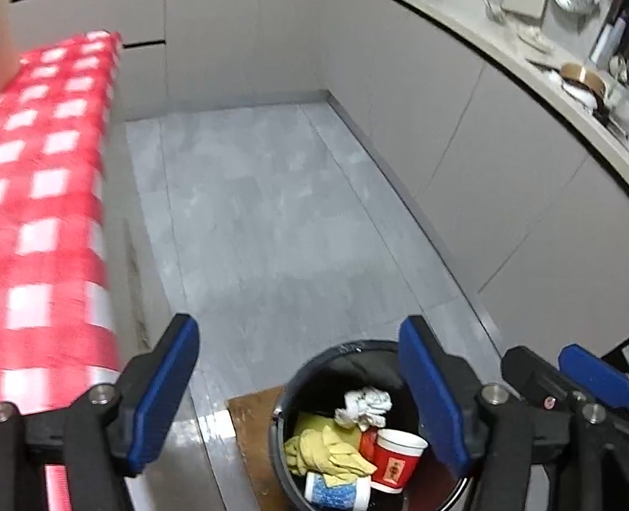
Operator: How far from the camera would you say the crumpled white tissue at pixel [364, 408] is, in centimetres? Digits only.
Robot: 48.4
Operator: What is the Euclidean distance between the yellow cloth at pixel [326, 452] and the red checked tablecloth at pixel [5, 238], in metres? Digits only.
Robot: 0.440
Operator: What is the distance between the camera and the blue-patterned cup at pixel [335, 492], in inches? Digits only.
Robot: 16.4
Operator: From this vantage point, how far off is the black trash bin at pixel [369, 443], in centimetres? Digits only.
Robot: 48.1
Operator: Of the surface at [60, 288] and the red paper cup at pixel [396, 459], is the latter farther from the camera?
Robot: yes
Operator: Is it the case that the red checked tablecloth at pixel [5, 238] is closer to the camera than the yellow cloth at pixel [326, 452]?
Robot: yes
